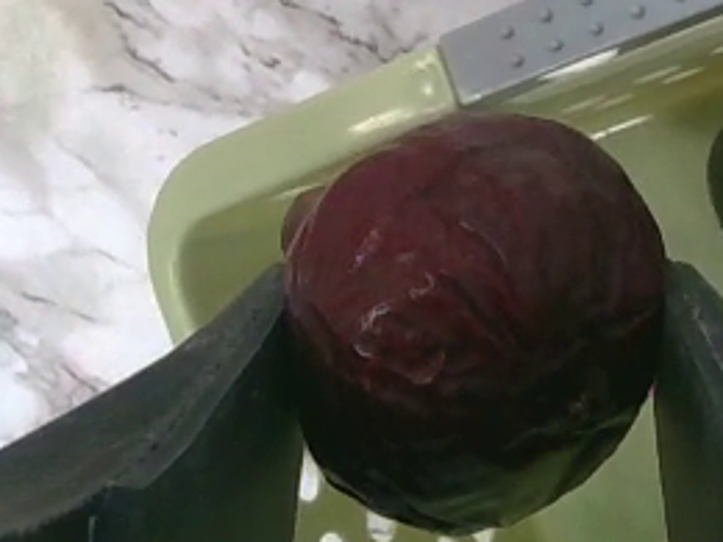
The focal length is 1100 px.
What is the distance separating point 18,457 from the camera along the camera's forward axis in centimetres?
9.1

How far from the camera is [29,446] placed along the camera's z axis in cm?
9.4

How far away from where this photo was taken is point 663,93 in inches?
8.16

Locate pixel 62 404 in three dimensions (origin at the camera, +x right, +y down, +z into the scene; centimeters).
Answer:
(-8.3, 3.7, 33.1)

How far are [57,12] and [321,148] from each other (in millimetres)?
164

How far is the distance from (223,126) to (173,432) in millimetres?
198

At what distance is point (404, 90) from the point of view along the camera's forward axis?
0.526ft

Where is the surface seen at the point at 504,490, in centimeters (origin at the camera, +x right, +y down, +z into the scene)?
(1.6, 2.4, 12.1)

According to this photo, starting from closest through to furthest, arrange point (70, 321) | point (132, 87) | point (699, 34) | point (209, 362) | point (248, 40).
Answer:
point (209, 362) < point (699, 34) < point (248, 40) < point (132, 87) < point (70, 321)

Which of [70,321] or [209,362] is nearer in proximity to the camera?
[209,362]

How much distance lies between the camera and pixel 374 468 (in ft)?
0.399

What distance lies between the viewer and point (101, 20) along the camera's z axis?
0.979 ft

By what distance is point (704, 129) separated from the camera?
0.712 ft

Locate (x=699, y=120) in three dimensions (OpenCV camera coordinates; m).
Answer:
(0.070, -0.031, 0.217)

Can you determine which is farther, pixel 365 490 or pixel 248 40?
pixel 248 40

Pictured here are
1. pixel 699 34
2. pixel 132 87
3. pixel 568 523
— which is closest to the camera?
pixel 699 34

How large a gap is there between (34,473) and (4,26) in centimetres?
25.7

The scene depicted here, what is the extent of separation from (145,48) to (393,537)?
0.483 feet

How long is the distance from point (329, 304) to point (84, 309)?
0.213 m

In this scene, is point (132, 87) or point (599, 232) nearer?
point (599, 232)

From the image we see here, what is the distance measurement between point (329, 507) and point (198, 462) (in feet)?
0.381

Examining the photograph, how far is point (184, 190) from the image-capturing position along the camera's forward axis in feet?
0.608

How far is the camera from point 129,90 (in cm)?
29.8
